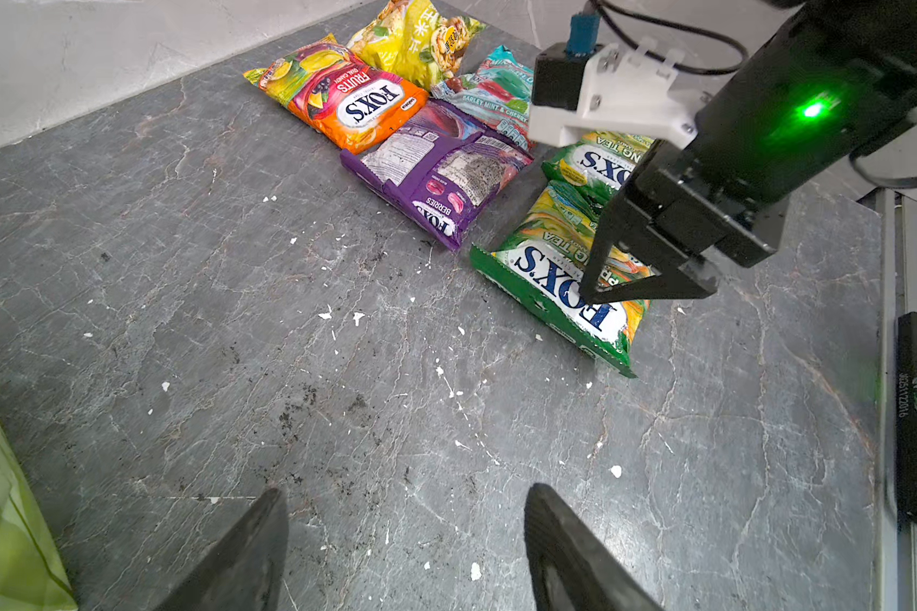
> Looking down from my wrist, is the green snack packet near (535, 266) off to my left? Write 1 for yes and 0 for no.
0
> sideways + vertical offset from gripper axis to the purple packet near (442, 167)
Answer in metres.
right: 0.03 metres, then up: 0.05 metres
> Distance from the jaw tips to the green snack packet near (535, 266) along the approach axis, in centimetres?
19 centimetres
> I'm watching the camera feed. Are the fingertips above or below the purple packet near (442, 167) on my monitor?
below
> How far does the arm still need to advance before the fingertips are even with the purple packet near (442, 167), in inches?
11 inches
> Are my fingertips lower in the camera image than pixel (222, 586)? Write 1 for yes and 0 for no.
0
